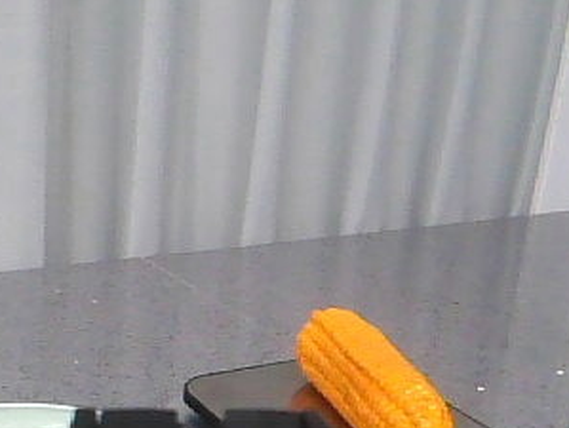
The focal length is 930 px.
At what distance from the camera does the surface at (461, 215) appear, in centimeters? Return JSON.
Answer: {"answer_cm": 113.1}
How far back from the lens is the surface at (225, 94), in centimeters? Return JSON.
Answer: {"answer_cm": 86.4}
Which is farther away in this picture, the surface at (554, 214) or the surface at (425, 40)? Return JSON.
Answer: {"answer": "surface at (554, 214)"}
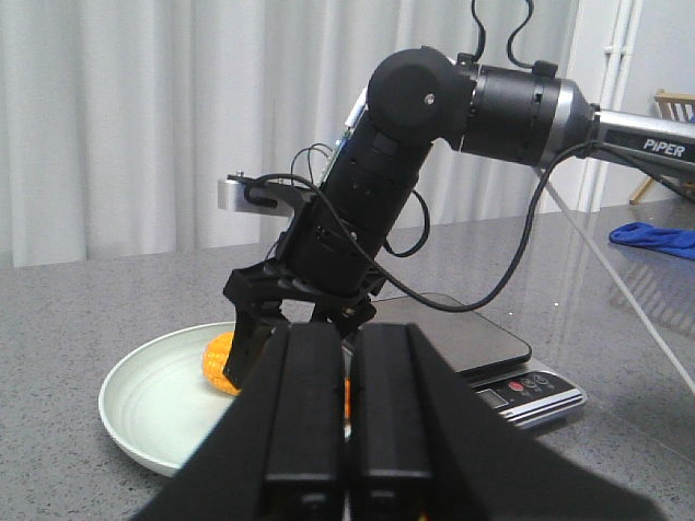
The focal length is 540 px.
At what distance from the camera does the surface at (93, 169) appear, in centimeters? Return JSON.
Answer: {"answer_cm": 68.4}
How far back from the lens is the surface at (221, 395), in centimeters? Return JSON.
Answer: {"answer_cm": 43.3}
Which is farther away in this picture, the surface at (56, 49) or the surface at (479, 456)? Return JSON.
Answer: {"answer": "surface at (56, 49)"}
